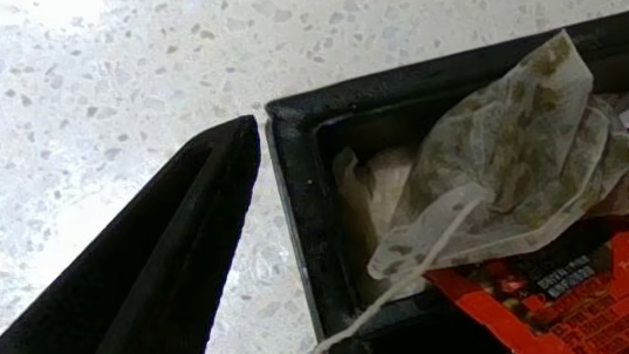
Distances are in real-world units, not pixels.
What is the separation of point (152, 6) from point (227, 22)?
22 millimetres

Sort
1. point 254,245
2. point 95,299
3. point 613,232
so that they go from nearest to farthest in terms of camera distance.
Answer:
point 95,299 < point 613,232 < point 254,245

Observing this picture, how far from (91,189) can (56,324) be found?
14.5 centimetres

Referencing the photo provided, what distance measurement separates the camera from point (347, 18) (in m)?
0.23

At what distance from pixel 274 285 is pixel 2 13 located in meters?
0.11

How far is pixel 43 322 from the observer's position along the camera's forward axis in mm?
86

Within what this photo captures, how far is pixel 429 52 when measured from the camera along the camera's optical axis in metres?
0.23

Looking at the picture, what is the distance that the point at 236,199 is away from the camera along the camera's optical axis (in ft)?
0.36

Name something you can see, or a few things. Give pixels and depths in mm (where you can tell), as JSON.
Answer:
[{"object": "tea bag", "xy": [512, 158], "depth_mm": 115}, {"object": "black tray", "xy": [384, 100]}]

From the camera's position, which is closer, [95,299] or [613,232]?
[95,299]

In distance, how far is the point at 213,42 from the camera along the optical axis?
0.23 metres

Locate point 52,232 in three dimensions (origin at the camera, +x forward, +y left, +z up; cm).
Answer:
(22.4, 6.8, -1.5)

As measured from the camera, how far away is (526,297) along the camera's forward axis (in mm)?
114

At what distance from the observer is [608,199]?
11.5cm

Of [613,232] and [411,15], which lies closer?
[613,232]

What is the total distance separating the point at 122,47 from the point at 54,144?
1.31 inches

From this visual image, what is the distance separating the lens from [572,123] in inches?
4.55

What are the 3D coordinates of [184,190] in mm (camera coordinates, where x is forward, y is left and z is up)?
(104, 16, -2)
